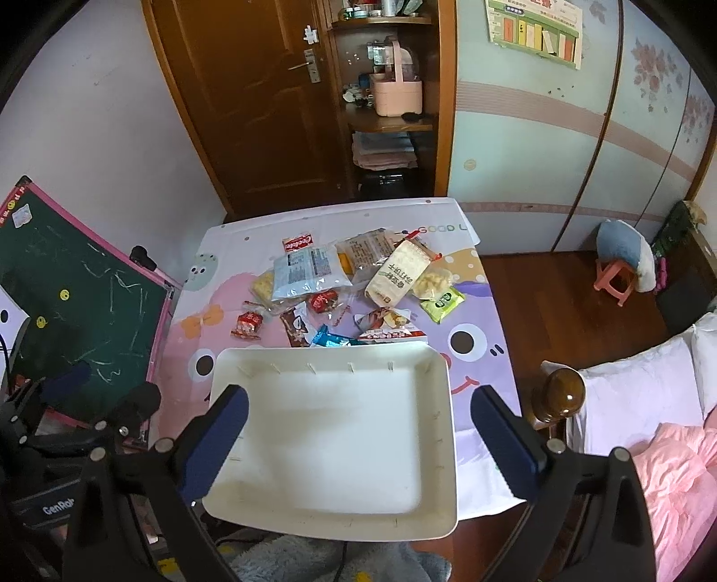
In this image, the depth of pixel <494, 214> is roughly 110 centimetres.
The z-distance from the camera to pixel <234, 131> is 119 centimetres.
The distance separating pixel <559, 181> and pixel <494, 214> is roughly 38 centimetres.
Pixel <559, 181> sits 90 centimetres from the camera.
